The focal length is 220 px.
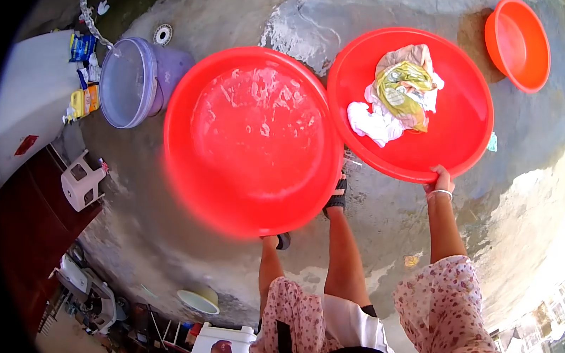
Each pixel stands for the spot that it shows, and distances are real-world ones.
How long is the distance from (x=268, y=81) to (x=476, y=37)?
3.069 ft

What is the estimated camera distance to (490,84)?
570 millimetres

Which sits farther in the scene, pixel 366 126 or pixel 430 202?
pixel 366 126

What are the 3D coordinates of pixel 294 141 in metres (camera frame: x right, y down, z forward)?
(0.046, -0.131, 0.824)

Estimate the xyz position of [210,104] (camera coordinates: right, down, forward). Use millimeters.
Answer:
(-291, -278, 799)

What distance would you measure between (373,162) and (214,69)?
0.622m

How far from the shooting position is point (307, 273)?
1298 mm

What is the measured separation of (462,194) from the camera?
833mm

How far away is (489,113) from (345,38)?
55.3 cm

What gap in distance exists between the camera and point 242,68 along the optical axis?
71.4 cm

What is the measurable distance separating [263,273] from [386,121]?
729 mm

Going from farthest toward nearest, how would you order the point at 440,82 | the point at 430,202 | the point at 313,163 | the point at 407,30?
the point at 313,163, the point at 440,82, the point at 407,30, the point at 430,202

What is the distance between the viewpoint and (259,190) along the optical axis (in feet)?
3.212

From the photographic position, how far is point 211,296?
1.488 meters

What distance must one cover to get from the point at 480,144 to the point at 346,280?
0.530 meters

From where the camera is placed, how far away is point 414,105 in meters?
0.541

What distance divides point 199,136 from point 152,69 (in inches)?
15.36

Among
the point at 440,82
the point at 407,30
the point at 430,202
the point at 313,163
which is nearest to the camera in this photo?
the point at 430,202

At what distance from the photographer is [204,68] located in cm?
67.9

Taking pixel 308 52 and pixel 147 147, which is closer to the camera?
pixel 308 52

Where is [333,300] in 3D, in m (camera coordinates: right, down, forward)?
(0.122, 0.328, 0.496)

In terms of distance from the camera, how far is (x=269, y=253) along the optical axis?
901 mm

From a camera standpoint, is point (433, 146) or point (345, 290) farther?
point (433, 146)
